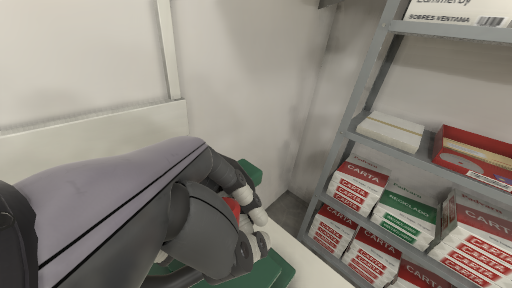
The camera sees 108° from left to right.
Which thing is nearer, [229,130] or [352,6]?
[229,130]

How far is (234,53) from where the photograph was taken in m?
0.634

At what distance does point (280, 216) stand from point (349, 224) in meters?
0.515

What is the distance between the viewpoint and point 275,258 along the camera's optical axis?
355mm

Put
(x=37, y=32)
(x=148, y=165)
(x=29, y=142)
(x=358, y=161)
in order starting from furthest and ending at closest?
1. (x=358, y=161)
2. (x=29, y=142)
3. (x=37, y=32)
4. (x=148, y=165)

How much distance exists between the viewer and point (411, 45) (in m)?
0.854

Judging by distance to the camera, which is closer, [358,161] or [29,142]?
[29,142]

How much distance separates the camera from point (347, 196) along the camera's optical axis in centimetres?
95.4

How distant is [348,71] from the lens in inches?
41.75

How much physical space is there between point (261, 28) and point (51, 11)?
1.786 ft

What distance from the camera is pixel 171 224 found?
6.7cm

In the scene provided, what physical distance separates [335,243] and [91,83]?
1.302 m

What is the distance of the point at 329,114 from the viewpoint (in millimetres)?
1219

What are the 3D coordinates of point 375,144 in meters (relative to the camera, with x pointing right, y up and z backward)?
(0.475, -0.002, -0.749)

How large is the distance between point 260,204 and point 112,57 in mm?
459

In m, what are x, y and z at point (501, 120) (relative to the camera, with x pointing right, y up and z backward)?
(0.984, 0.094, -0.754)

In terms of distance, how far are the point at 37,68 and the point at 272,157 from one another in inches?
40.22

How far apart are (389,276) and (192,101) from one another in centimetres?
124.1

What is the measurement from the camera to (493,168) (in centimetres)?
66.5

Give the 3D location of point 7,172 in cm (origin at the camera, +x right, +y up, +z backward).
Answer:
(-44.8, -5.1, -34.0)

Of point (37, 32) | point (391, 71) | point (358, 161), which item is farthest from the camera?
point (358, 161)

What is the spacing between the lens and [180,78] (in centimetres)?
53.3

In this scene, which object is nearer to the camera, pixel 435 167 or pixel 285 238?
pixel 285 238
